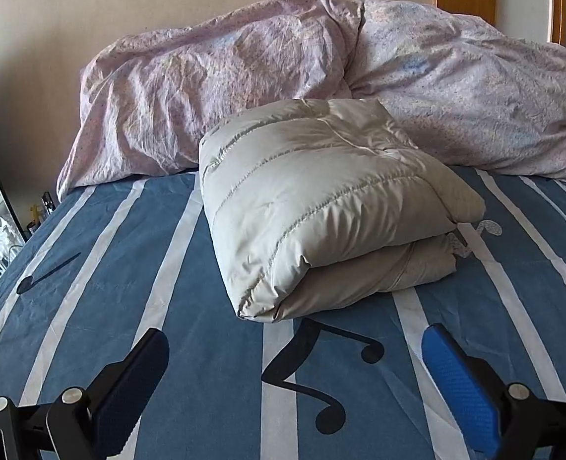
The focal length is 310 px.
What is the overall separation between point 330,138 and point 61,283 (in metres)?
0.403

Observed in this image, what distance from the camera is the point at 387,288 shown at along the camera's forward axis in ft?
0.939

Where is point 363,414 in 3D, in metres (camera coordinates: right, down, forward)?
(0.063, 0.147, 0.206)

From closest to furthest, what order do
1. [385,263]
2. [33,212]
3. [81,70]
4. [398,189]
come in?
1. [398,189]
2. [385,263]
3. [81,70]
4. [33,212]

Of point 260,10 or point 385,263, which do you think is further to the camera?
point 260,10

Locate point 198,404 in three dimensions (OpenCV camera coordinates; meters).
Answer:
(-0.072, 0.145, 0.220)

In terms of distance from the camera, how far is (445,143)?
50.1 centimetres

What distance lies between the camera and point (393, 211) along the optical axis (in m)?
0.244

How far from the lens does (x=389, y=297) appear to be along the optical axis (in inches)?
11.86

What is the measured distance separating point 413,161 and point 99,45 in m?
0.783

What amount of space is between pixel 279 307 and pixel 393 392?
124 millimetres

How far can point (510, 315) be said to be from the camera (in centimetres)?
25.9

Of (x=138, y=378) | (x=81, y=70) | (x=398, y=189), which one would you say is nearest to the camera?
(x=138, y=378)

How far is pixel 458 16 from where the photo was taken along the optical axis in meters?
0.417

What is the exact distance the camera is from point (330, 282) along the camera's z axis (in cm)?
26.3

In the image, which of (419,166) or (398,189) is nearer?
(398,189)

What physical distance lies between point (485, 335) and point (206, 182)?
0.357m

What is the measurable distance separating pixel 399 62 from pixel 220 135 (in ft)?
1.193

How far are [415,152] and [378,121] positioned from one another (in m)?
0.116

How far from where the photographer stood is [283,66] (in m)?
0.490

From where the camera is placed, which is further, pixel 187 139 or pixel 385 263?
pixel 187 139

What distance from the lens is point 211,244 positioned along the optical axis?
0.387 m

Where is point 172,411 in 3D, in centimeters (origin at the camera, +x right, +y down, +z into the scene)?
(-9.5, 15.2, 21.4)
